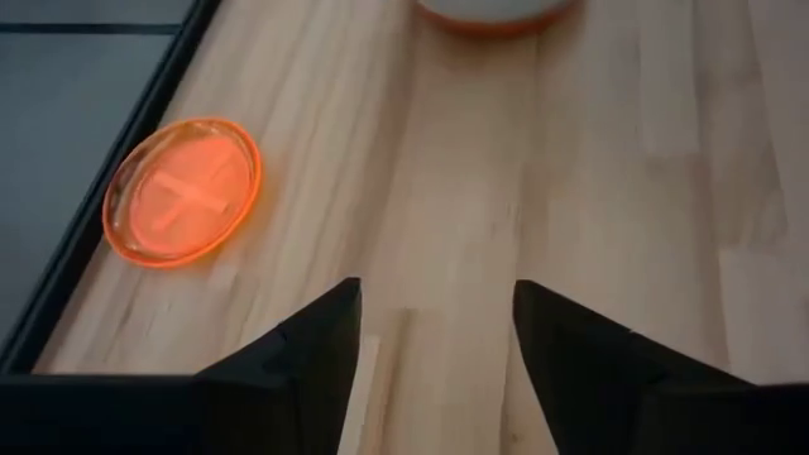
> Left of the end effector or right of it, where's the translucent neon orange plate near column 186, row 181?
The answer is left.
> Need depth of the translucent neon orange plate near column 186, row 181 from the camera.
I'd estimate 397 mm.
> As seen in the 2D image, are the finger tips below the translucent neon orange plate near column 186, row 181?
Yes.
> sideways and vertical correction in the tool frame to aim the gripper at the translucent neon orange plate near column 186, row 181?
The gripper should go 227 mm left and 34 mm down.
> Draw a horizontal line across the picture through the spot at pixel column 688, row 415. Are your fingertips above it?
Yes.
